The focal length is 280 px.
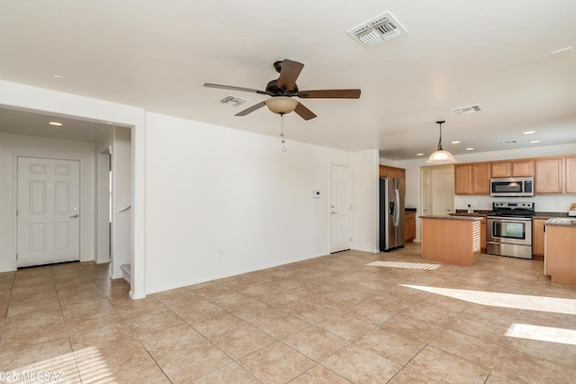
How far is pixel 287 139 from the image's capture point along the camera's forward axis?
5.69m

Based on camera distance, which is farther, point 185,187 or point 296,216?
point 296,216

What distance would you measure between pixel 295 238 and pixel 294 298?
7.17ft

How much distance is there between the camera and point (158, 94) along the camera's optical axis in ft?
10.6

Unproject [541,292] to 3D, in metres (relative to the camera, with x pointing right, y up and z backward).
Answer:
(3.58, -1.41, -3.98)

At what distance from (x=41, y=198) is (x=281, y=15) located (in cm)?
618

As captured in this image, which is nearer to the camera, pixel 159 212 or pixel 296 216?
pixel 159 212

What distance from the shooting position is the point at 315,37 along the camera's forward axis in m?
2.08

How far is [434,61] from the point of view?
248cm

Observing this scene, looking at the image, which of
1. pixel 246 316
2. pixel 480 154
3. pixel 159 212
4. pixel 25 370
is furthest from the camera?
pixel 480 154

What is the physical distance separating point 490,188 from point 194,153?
22.9ft

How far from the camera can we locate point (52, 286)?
166 inches

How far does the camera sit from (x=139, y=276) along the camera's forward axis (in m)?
3.73

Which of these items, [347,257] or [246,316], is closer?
[246,316]

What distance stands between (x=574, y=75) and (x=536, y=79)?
0.28 m

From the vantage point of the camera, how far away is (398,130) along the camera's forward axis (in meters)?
4.95

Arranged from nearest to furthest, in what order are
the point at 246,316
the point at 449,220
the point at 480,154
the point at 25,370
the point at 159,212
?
1. the point at 25,370
2. the point at 246,316
3. the point at 159,212
4. the point at 449,220
5. the point at 480,154

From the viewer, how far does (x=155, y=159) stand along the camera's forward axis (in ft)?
13.0

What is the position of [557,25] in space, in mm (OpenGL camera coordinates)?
(1867, 1151, -1960)

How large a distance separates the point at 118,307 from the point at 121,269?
1.35m

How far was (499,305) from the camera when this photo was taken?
11.5ft

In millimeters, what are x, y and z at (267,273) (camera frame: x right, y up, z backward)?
(-364, -1449, -4980)

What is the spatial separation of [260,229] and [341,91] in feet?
11.3
